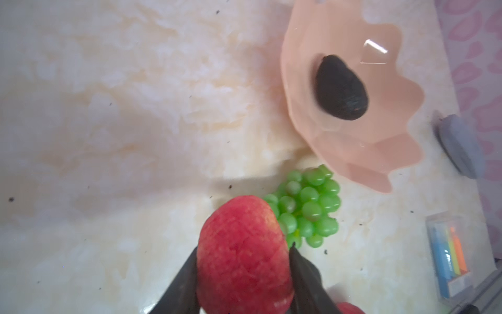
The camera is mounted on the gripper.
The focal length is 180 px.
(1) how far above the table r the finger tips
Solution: The tips are 10.7 cm up.
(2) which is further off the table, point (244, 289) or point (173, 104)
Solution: It's point (244, 289).
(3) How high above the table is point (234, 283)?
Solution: Its height is 12.9 cm.
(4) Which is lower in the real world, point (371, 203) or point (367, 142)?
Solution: It's point (371, 203).
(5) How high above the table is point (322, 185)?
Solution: It's 4.6 cm up.
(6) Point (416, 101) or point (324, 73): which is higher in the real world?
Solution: Point (416, 101) is higher.
